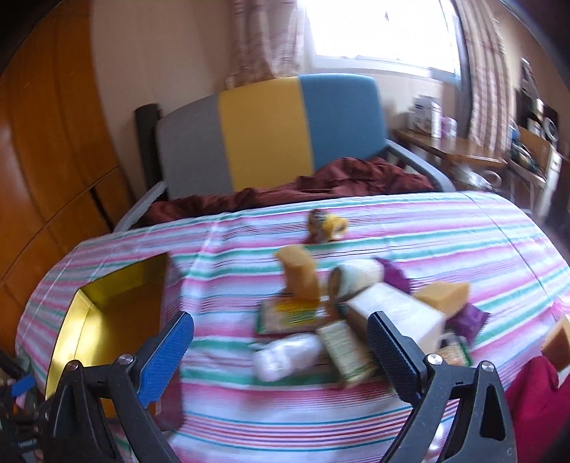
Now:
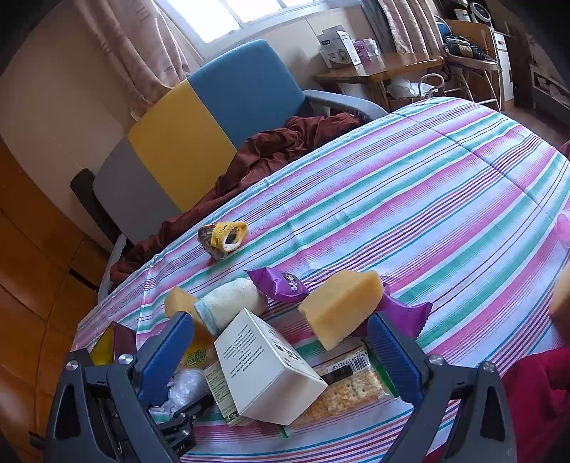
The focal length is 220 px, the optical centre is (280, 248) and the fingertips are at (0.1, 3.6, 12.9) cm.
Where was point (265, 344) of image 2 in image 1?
[420, 303]
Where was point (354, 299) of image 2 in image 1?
[454, 297]
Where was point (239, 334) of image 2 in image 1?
[386, 297]
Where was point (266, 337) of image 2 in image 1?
[417, 301]
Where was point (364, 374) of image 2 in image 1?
[454, 347]
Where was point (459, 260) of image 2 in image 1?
[496, 302]
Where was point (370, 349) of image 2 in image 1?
[455, 334]
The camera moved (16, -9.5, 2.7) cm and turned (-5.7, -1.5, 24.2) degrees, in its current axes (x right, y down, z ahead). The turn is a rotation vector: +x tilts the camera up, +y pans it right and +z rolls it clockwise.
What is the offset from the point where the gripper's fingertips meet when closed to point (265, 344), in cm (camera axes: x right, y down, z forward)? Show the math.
Match in image 1: (420, 303)
Lens distortion: too large to triangulate
Estimated depth ≈ 15.2 cm
Right of the camera ≈ -1.1 cm
Down from the camera ≈ 7.1 cm
From the fingertips = (right, down, depth) − fingertips = (-1.1, 7.1, 15.2) − (0.1, 3.6, 12.9) = (-1.2, 3.5, 2.3) cm
Would closing now pinch that exact spot? no
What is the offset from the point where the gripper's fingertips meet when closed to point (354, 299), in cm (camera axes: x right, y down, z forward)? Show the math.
Match in image 1: (454, 297)
Lens distortion: too large to triangulate
Estimated depth ≈ 16.0 cm
Right of the camera ≈ 5.7 cm
Down from the camera ≈ 3.9 cm
From the fingertips = (right, down, depth) − fingertips = (5.7, 3.9, 16.0) − (0.1, 3.6, 12.9) = (5.6, 0.3, 3.1) cm
Would closing now pinch that exact spot? no
